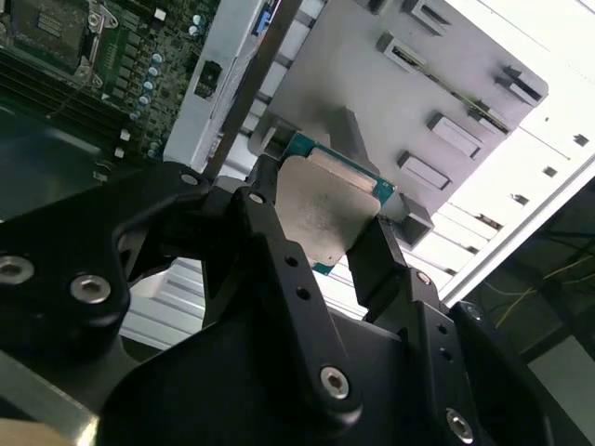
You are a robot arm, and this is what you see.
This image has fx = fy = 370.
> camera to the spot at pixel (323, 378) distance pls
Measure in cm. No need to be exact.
approx. 6 cm
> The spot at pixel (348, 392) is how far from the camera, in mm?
approx. 62 mm
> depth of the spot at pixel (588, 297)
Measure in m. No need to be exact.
approx. 1.51 m
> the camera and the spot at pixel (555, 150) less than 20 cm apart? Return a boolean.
false
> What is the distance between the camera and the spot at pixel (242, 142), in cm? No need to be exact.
approx. 38 cm
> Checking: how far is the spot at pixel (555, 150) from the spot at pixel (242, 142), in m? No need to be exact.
approx. 0.33 m
